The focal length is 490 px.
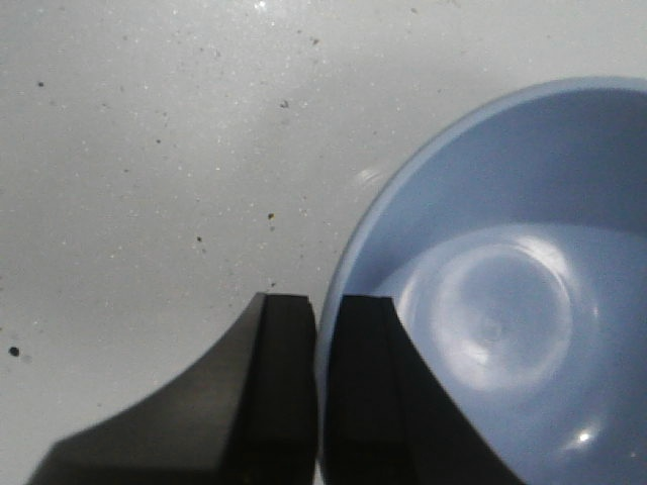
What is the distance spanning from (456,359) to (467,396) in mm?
13

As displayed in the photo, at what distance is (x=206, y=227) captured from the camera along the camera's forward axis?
16.1cm

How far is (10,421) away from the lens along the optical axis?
15.5cm

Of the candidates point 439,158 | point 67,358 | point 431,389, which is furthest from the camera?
point 67,358

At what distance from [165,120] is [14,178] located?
49 millimetres

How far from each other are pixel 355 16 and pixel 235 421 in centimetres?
13.9

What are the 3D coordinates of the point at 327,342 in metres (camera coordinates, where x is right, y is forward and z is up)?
(0.001, 0.099, -0.024)

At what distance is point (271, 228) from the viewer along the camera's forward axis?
16.3 centimetres

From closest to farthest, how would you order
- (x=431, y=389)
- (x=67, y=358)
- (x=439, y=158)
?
(x=431, y=389) → (x=439, y=158) → (x=67, y=358)

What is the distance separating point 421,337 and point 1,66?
158 mm

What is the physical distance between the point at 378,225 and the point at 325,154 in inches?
1.67

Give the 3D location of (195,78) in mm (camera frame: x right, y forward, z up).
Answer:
(-42, 161, 46)

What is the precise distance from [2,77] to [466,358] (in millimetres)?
173

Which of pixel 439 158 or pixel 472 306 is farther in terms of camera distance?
pixel 472 306

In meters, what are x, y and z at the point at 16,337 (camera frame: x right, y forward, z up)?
(-0.095, 0.155, -0.037)

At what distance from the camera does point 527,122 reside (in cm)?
12.9

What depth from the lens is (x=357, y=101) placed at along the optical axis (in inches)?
6.55

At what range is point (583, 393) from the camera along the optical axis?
0.17 metres

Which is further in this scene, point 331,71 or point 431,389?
point 331,71

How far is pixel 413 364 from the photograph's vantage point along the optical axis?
9.1 cm

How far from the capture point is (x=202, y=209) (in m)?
0.16

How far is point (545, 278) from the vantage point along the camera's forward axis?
0.546 ft

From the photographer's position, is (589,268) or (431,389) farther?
(589,268)
